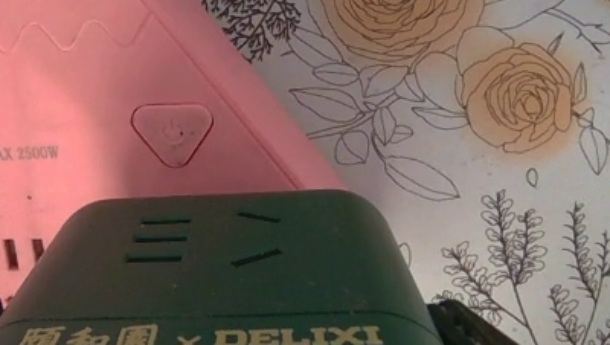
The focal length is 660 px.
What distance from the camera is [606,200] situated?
18.0cm

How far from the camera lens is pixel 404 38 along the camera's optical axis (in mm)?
166

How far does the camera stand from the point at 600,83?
0.566ft

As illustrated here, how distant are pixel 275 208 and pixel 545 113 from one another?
93 mm

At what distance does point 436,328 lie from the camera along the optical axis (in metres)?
0.086

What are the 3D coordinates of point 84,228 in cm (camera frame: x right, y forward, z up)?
(-3.5, 10.1, -0.9)

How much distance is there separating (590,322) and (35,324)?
0.504ft

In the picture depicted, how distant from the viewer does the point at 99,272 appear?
89mm

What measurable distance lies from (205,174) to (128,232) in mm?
33

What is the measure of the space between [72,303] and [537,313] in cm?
13.8

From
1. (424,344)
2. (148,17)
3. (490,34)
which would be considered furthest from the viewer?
(490,34)

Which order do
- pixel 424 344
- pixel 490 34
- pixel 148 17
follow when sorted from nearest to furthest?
pixel 424 344 < pixel 148 17 < pixel 490 34

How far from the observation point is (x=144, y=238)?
0.098m

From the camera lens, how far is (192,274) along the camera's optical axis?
0.293 ft

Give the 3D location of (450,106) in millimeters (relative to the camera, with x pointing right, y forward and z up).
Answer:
(35, 171, 17)

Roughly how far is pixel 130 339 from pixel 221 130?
0.192ft

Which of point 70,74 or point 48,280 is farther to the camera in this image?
point 70,74

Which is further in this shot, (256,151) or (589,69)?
(589,69)

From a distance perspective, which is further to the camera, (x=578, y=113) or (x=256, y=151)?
(x=578, y=113)

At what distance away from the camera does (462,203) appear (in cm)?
17.8

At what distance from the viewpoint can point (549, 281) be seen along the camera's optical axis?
18.5 cm

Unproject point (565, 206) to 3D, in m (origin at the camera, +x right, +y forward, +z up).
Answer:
(0.064, 0.180, -0.008)
